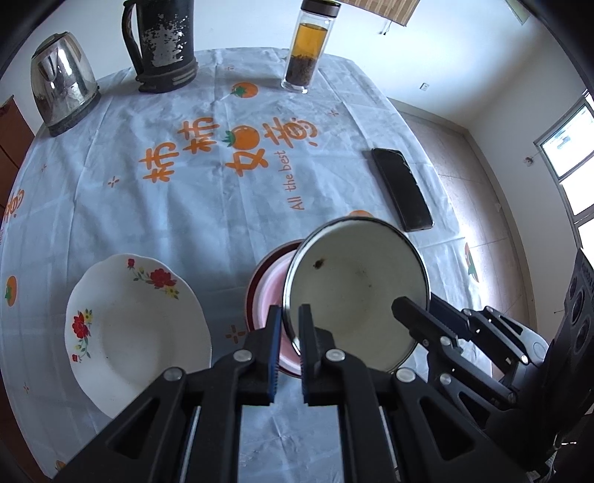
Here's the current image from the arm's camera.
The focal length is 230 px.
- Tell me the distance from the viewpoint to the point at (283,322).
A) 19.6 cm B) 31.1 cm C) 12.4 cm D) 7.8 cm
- C)
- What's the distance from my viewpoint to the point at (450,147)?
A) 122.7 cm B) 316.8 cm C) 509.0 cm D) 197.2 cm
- D)
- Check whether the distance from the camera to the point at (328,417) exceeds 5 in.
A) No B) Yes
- B)
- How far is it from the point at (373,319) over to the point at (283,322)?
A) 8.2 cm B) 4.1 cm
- A)
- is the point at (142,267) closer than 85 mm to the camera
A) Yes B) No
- B)
